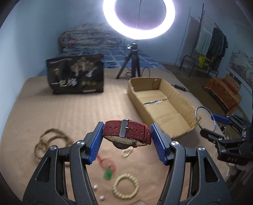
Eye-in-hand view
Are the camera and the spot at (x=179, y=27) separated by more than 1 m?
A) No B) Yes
B
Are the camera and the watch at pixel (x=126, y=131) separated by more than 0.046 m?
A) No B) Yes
B
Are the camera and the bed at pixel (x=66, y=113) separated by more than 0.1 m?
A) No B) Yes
B
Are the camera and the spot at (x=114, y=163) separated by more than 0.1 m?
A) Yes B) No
A
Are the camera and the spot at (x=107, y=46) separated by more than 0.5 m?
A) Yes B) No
A
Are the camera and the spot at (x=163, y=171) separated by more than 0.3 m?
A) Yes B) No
B
